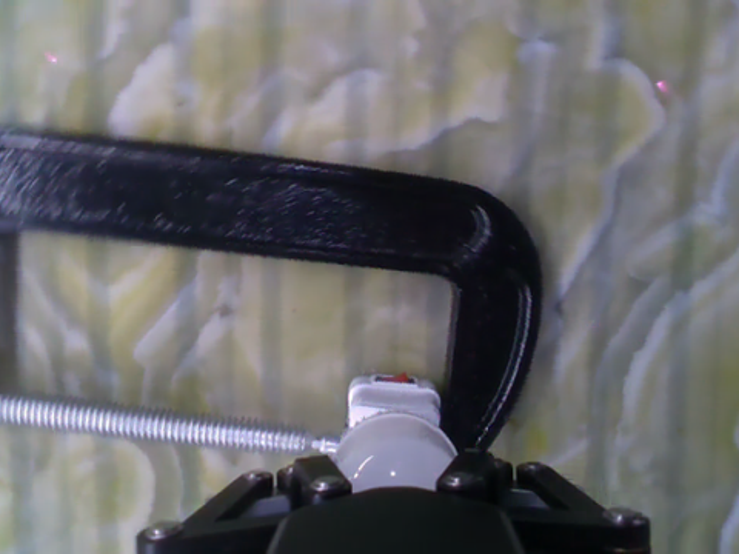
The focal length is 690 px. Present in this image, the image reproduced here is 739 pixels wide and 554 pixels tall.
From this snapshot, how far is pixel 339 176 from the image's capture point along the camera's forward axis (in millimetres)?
316

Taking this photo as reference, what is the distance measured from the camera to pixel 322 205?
0.317 meters

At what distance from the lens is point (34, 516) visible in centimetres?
34.5

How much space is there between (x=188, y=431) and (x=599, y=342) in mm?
199

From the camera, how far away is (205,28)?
0.322 metres

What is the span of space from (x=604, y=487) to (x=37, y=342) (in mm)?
283

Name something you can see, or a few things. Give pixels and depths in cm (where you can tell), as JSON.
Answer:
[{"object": "steel screw", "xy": [125, 419], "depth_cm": 32.7}, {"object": "light bulb", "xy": [394, 447]}, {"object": "black C-clamp", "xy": [250, 200], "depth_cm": 31.7}]

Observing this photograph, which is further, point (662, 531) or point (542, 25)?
point (662, 531)

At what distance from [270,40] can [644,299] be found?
0.217 metres

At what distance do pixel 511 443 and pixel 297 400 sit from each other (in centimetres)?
10.8

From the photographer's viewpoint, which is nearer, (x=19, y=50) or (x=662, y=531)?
(x=19, y=50)

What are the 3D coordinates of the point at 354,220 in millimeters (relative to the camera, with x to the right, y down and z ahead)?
(-7, -26, 317)

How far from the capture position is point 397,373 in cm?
33.9

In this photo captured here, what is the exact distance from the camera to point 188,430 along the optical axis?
0.321 metres

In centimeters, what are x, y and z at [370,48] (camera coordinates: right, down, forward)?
(0.0, -10.6, 32.3)

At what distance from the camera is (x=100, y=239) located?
330 mm

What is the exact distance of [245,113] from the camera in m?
0.326
